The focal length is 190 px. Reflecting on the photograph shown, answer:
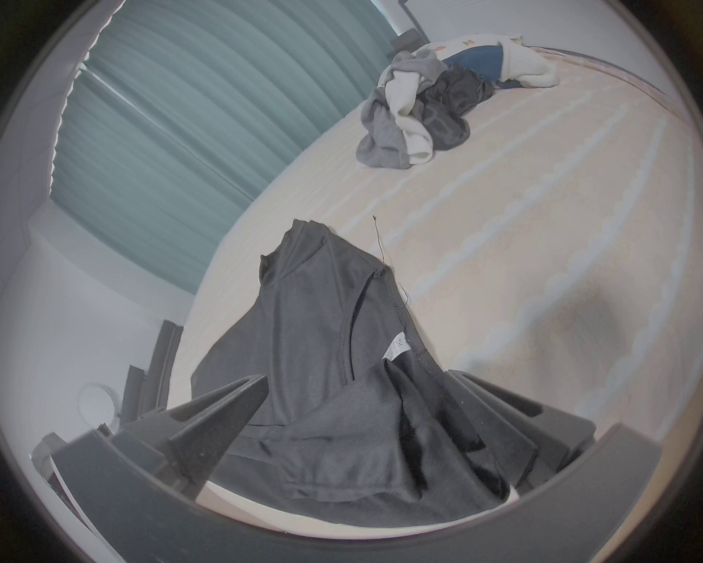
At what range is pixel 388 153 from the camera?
0.907 feet

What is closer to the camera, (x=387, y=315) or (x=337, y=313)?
(x=387, y=315)

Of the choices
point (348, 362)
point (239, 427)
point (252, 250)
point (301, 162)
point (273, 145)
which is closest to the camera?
point (239, 427)

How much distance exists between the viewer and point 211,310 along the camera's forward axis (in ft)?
1.977

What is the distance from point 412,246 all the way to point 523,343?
13.6cm

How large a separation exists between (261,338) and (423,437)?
0.264 metres

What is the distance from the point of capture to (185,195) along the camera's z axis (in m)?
1.248

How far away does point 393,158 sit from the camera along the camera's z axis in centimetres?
27.3

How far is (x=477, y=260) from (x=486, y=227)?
3.7 centimetres

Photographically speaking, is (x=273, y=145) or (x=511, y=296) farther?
(x=273, y=145)

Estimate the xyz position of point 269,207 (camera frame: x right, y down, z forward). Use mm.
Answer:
(-345, -312, 731)

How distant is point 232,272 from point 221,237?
4.641 feet

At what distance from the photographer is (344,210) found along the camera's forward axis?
1.037 feet

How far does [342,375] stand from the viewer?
0.550 feet

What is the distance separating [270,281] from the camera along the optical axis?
340 millimetres

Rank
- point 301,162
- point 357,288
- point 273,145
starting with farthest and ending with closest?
point 273,145 > point 301,162 > point 357,288

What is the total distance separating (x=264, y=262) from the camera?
0.376 m

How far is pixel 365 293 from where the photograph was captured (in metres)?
0.199

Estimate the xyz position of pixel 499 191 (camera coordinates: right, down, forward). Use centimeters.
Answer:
(15.4, -9.4, 15.6)

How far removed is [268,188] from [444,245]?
1.258 m

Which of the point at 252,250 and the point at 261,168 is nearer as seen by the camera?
the point at 252,250

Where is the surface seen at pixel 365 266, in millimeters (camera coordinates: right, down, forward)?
(16, -17, 209)

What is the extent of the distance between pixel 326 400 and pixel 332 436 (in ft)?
0.110
